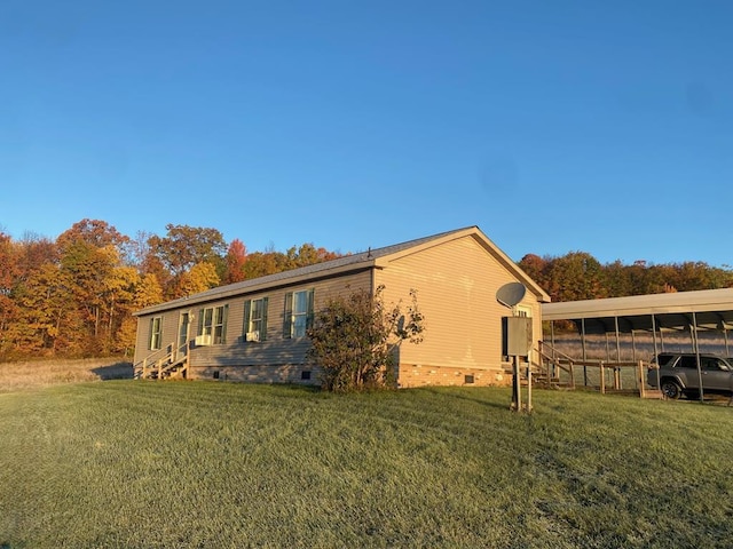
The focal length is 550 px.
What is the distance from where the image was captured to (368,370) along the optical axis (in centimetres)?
1327

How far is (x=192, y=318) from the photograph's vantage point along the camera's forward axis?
23.4m

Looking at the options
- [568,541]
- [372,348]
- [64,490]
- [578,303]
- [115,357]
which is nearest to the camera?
[568,541]

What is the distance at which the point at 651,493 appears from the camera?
18.2ft

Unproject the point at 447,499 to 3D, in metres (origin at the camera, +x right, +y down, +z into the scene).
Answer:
(0.79, 2.20, 5.40)

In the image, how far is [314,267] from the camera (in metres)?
20.2

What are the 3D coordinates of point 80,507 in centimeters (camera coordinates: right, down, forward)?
(-286, 233, 554)

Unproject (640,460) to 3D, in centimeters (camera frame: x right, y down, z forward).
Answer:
(330, 224, 665)

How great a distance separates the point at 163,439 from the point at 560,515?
5821 mm

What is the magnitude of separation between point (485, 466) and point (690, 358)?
524 inches

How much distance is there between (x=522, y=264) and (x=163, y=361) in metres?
34.4

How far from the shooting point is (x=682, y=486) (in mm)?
5773

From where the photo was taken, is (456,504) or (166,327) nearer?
(456,504)

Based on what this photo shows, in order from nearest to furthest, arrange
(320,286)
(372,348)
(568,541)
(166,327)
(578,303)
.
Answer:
(568,541)
(372,348)
(320,286)
(578,303)
(166,327)

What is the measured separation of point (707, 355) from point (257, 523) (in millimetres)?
16074

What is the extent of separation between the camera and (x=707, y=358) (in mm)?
16469

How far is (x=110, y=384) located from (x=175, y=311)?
21.8 ft

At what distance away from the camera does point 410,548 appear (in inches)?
171

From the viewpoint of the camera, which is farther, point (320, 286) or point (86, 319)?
point (86, 319)

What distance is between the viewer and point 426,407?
10039 mm

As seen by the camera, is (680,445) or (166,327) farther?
(166,327)

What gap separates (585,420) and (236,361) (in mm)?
13795

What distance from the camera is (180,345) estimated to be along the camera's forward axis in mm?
23922
